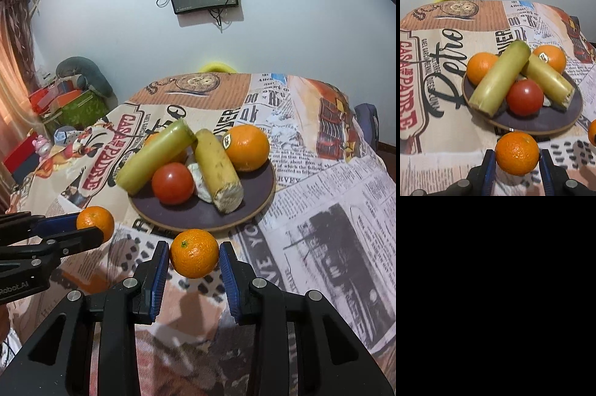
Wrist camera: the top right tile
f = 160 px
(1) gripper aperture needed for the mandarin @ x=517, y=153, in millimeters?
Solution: 34
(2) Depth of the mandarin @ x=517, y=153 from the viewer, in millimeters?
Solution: 111
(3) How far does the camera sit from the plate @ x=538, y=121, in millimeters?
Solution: 212
